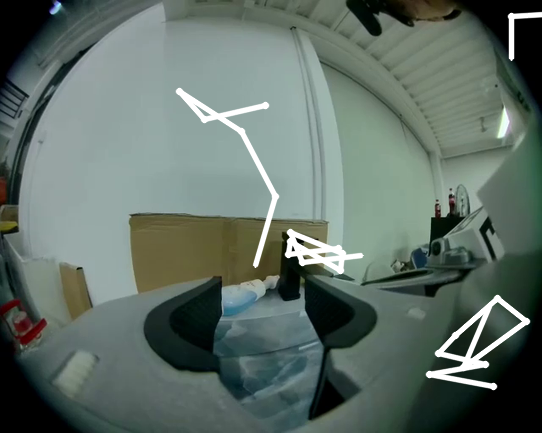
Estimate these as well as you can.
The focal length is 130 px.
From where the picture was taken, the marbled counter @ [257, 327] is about 21.7 cm away.
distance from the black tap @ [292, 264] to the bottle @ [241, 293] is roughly 13.1 cm
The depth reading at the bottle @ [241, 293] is 24.2 cm.
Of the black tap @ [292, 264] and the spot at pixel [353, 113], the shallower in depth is the black tap @ [292, 264].
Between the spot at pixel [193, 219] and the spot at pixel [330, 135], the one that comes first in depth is the spot at pixel [193, 219].
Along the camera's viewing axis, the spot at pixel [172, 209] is 31.4 cm out.
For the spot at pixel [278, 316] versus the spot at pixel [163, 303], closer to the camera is the spot at pixel [163, 303].
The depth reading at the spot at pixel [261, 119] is 39.2 cm.
